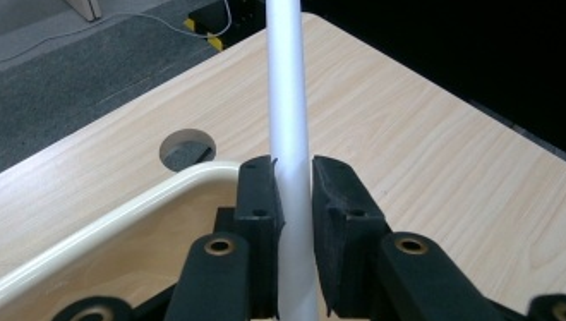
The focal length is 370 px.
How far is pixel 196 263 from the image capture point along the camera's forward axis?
2.61 inches

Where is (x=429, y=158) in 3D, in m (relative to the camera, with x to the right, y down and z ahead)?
(0.133, -0.002, 0.345)

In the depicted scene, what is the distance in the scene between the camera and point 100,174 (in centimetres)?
30.2

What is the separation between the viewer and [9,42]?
132.3 cm

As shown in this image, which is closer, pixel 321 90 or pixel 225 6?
pixel 321 90

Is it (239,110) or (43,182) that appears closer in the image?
(43,182)

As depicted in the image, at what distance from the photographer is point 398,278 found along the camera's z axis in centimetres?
6.4

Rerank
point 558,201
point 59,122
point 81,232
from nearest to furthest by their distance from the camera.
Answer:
point 81,232
point 558,201
point 59,122

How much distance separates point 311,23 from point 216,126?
0.200m

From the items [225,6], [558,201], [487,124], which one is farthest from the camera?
[225,6]

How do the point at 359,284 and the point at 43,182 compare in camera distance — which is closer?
the point at 359,284

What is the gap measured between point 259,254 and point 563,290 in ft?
1.002

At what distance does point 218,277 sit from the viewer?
63 mm

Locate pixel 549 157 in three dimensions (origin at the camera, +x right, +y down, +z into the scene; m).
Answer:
(0.250, -0.003, 0.361)

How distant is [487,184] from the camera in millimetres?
334

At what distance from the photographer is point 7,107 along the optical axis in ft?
3.758

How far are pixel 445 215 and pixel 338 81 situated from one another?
17.0 cm

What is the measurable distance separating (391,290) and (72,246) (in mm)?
99

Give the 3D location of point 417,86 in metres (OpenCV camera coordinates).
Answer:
(0.142, -0.078, 0.403)

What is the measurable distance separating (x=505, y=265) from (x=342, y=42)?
282 mm

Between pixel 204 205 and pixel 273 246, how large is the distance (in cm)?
7.3

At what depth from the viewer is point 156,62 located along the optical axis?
133.0 centimetres

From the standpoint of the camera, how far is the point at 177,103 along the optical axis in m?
0.356
